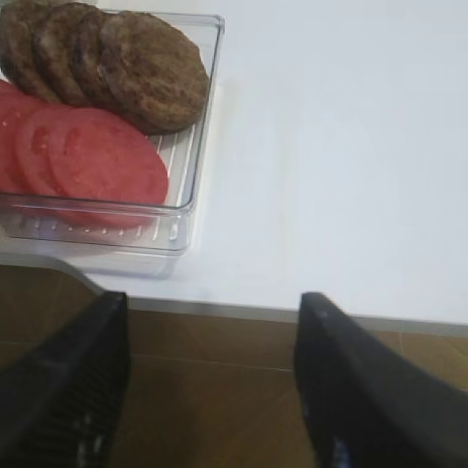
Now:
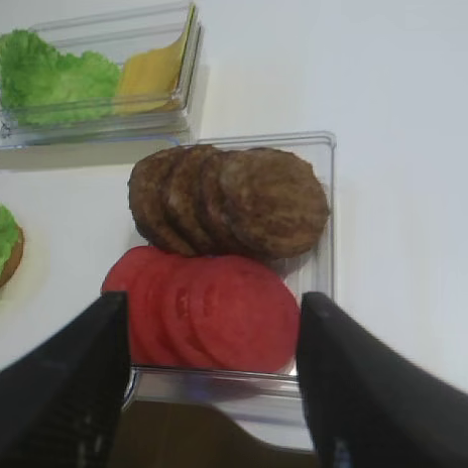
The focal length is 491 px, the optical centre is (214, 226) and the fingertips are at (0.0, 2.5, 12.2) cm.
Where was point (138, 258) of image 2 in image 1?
out of view
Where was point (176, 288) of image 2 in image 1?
[34, 125]
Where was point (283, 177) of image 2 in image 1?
[168, 49]
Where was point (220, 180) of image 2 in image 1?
[101, 31]
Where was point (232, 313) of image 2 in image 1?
[96, 161]
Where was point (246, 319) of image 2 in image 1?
[111, 171]
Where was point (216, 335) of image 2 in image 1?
[74, 175]
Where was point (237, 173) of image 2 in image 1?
[119, 26]
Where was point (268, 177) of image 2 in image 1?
[153, 43]
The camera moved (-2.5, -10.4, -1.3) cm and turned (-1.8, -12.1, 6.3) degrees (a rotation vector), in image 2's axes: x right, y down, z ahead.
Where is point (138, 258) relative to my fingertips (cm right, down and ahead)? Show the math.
In image 1: out of view, so can't triangulate
Depth ~ 33.4 cm
Right of the camera = (x - centre x) * depth / focal length = (138 - 214) * 33.4 / 491 = -5.2 cm
Down from the camera = (y - centre y) * depth / focal length = (258 - 226) * 33.4 / 491 = 2.2 cm
From the fingertips = (right, down, depth) - fingertips = (-5.2, 2.2, 33.4) - (0.0, 2.5, 12.2) = (-5.2, -0.3, 21.2) cm
Between the fingers? no
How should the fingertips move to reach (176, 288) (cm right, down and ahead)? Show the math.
In image 1: (34, 125)
Lens distortion: small
Corrected for the turn = (34, 125) rotated by (1.8, 12.1, -6.3) degrees = (134, 129)
Parallax in y = 129 - 288 = -159 px
Pixels from centre = 129 - 226 = -97 px
Depth = (focal length * move down - pixels from centre * move ahead) / parallax = (491 * (-10.4) - (-97) * (-1.3)) / (-159) = (-5106.4 - 126.1) / (-159) = -5232.5 / (-159) = 32.9 cm
Right of the camera = (x - centre x) * depth / focal length = (176 - 214) * 32.9 / 491 = -2.5 cm
Down from the camera = (y - centre y) * depth / focal length = (288 - 226) * 32.9 / 491 = 4.2 cm
From the fingertips = (right, down, depth) - fingertips = (-2.5, 4.2, 32.9) - (0.0, 2.5, 12.2) = (-2.5, 1.7, 20.7) cm
Between the fingers? no
